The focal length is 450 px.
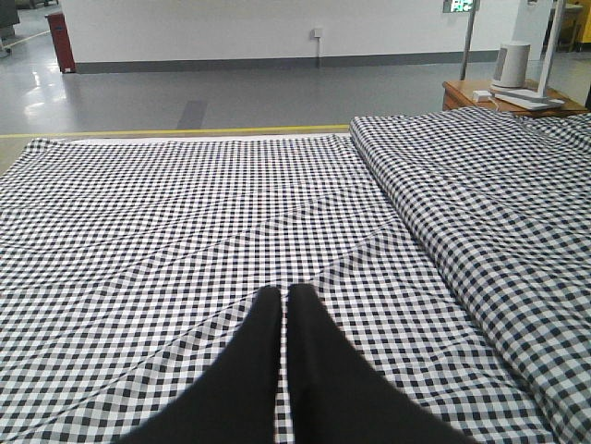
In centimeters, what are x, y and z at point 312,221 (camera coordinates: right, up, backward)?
(6.1, -4.1, -102.2)

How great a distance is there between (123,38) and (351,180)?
13.986ft

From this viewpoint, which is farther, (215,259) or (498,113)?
(498,113)

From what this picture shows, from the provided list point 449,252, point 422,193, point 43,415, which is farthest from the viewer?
point 422,193

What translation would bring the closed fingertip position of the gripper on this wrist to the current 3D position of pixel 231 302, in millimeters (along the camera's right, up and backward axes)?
(-94, -142, -675)

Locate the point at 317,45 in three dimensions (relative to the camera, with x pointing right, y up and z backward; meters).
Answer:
(0.334, 1.660, -4.848)

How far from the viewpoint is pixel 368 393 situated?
0.234 feet

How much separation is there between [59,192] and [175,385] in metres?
0.753

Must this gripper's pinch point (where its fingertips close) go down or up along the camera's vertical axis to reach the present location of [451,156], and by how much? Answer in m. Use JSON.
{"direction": "up", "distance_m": 0.145}

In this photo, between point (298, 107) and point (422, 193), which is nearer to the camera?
point (422, 193)

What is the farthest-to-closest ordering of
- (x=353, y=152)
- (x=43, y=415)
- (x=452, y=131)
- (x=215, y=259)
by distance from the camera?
(x=353, y=152)
(x=452, y=131)
(x=215, y=259)
(x=43, y=415)

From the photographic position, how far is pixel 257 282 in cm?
83.9

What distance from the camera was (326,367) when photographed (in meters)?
0.079

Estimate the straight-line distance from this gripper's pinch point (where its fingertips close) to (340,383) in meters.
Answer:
0.047

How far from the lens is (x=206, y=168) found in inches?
51.32

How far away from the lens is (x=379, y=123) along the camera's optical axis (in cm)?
139.3

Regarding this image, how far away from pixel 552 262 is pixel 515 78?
4.746 feet

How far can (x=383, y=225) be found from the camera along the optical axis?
989 millimetres

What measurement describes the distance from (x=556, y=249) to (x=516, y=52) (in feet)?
4.578

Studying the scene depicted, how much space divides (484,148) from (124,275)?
0.901 m

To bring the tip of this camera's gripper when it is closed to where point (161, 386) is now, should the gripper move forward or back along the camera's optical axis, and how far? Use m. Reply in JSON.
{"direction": "forward", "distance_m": 0.517}

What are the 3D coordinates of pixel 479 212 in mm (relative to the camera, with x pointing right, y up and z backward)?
(373, -18, -886)

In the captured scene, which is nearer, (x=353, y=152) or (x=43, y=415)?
(x=43, y=415)

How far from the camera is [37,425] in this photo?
0.593 meters

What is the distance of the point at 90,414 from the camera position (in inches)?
23.56

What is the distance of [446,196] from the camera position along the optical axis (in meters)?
0.951

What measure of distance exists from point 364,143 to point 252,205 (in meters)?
0.408
